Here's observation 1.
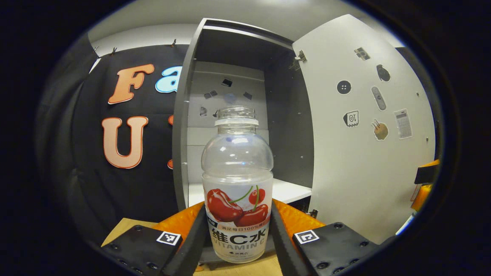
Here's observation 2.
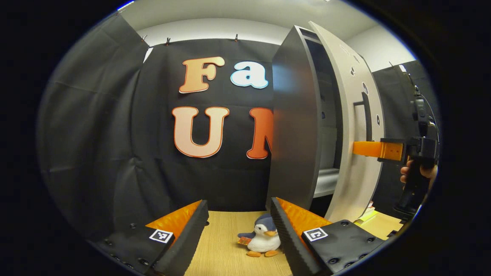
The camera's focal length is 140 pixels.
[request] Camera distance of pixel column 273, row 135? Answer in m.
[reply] 0.610 m
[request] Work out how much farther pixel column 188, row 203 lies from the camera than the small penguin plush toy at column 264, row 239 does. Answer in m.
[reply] 0.358 m
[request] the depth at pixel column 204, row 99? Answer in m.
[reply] 0.718 m
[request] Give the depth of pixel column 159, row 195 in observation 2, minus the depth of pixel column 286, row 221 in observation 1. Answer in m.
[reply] 0.575 m
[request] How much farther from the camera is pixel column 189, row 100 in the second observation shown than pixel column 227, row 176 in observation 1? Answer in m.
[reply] 0.612 m
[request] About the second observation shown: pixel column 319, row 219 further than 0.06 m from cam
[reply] Yes
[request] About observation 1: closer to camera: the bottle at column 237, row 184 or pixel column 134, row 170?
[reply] The bottle at column 237, row 184
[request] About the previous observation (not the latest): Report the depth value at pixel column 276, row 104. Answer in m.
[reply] 0.564 m
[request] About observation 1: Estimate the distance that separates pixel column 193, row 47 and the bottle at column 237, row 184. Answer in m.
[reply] 0.335 m
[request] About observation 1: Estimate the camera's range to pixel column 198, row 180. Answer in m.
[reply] 0.508 m
